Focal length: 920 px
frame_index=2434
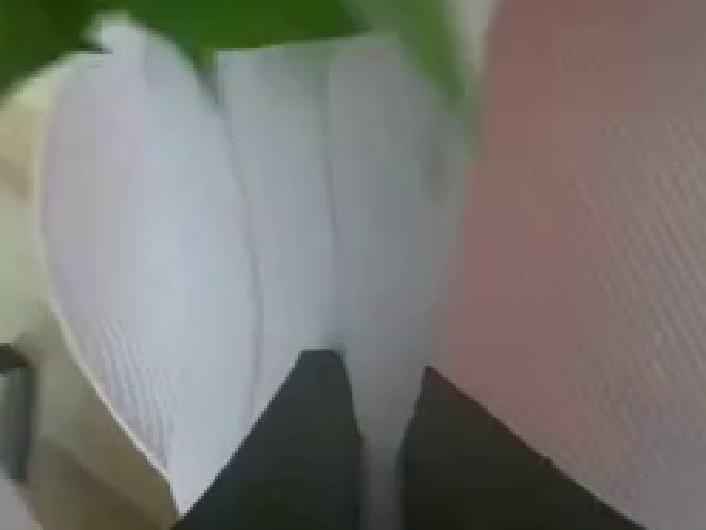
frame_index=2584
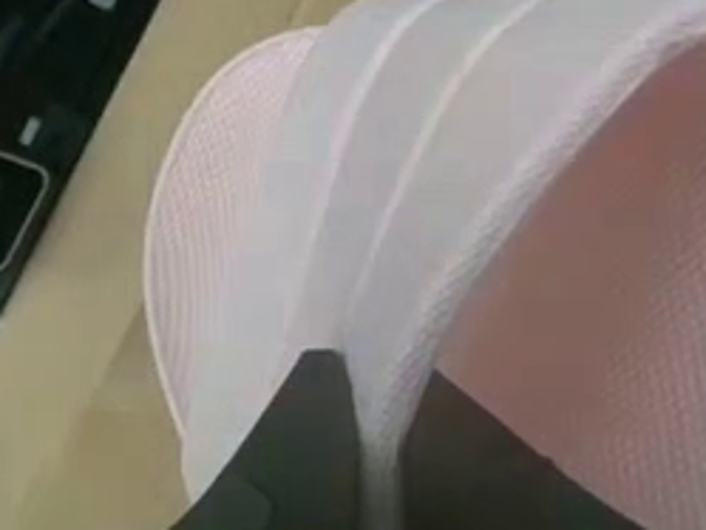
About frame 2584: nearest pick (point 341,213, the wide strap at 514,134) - The wide strap at 514,134
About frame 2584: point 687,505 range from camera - 15.2 centimeters
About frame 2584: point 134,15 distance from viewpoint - 33.1 centimeters
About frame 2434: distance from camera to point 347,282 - 10.8 centimeters
